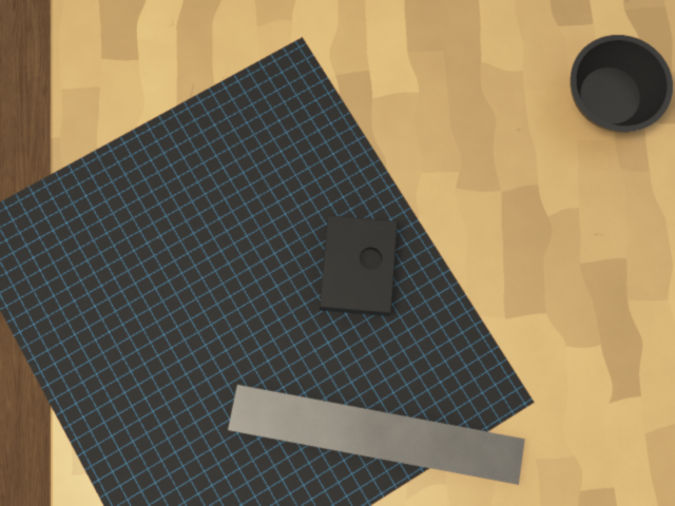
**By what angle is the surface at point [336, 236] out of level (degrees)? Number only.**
0

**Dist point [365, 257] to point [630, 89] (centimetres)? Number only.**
23.9

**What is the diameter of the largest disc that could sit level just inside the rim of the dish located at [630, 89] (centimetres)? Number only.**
6.6

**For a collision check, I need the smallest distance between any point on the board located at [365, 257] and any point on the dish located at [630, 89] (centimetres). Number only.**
15.4

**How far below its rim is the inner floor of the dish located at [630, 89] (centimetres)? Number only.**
2.4

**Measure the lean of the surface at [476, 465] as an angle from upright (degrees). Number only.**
90

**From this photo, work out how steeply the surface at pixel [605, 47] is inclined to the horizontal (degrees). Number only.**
70

